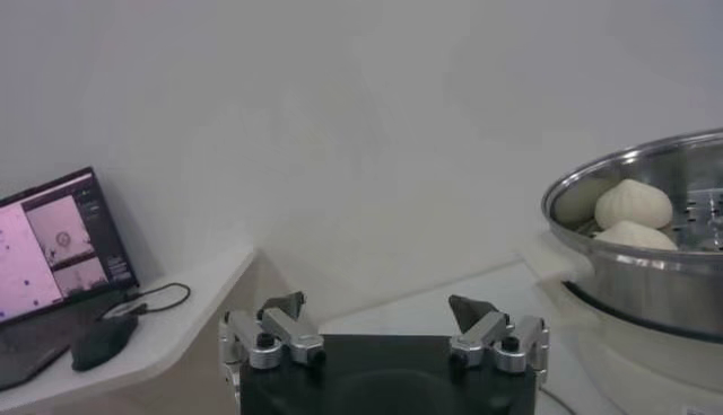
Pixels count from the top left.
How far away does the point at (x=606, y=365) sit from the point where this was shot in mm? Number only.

384

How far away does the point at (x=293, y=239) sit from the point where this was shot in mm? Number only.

751

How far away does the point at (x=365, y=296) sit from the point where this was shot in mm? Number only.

775

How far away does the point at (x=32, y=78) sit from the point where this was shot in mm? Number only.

692

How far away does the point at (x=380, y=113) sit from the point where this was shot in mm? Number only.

677

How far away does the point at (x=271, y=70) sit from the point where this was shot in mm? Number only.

667

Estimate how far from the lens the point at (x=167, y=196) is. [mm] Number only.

740

